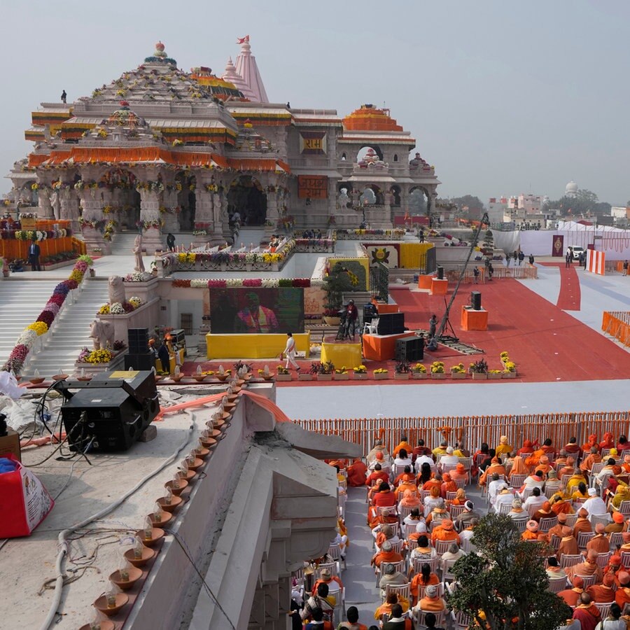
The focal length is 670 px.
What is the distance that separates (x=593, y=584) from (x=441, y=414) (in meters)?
8.22

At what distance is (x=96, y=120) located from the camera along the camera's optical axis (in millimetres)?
36906

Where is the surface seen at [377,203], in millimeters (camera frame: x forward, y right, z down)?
(54031, 5033, -8969)

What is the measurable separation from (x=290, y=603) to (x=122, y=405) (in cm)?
397

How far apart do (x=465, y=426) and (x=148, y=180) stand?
76.2ft

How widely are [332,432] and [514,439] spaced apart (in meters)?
3.92

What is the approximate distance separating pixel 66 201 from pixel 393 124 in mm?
35286

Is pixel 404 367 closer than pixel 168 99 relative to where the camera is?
Yes

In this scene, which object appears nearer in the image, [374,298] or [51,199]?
[374,298]

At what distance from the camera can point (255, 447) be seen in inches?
276

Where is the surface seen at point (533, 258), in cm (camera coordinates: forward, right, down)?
(4844, 1570, -406)

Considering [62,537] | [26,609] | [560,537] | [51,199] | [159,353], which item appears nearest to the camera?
[26,609]

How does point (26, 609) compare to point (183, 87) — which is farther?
point (183, 87)

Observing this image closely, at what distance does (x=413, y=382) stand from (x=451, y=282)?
2228cm

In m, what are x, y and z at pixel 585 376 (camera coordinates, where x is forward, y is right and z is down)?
(20.59, 8.28, 1.90)

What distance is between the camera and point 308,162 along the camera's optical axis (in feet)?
156

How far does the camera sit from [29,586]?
399cm

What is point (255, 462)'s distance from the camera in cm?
663

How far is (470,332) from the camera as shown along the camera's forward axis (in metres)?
27.5

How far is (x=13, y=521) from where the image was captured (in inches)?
179

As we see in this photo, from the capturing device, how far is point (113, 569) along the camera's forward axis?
4215mm

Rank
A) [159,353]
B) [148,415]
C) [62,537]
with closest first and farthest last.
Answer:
1. [62,537]
2. [148,415]
3. [159,353]

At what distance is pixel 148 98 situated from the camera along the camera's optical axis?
37.9 m
